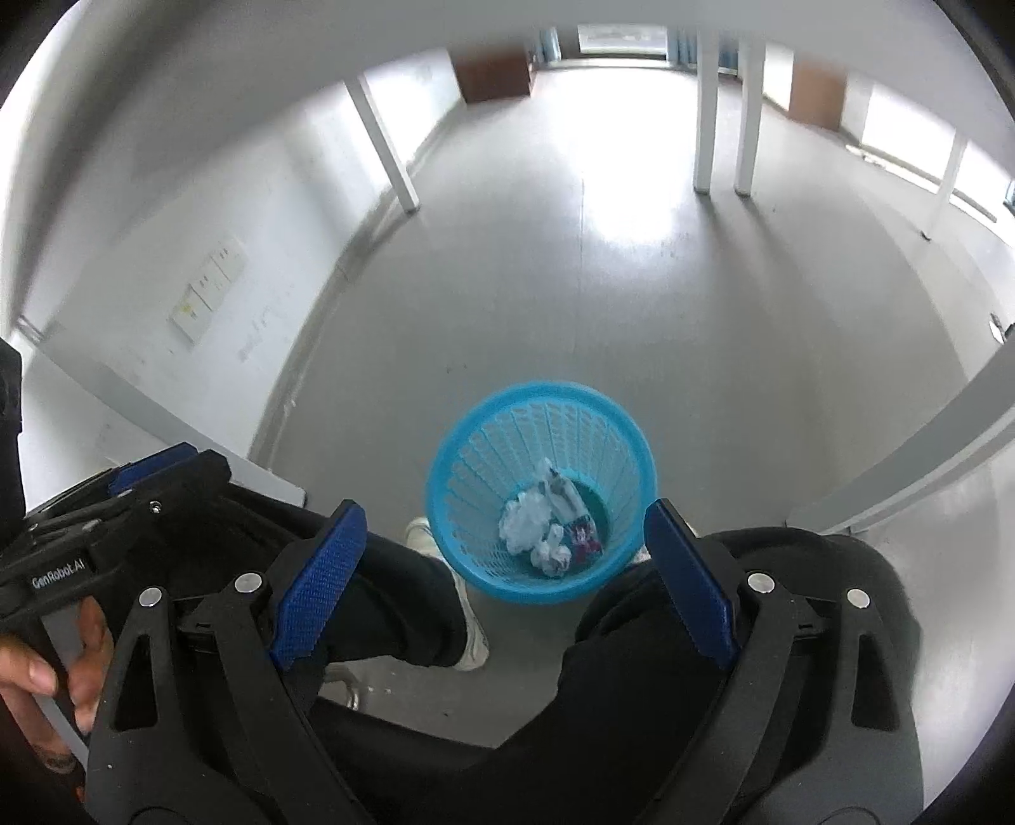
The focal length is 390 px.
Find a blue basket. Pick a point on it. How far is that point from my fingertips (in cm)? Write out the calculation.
Where the fingertips would meet: at (509, 511), depth ≈ 12.9 cm
Blue basket: at (488, 459), depth ≈ 54.8 cm
Forward = object depth - fingertip depth = 54.8 - 12.9 = 41.9 cm
Right of the fingertips ≈ -2.6 cm
Down from the fingertips ≈ 4.2 cm
Total distance = √(forward² + right² + down²) = √(41.9² + (-2.6)² + 4.2²) = 42.2 cm
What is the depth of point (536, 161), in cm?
125.6
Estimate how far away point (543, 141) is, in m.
1.36
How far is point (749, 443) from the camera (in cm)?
61.2
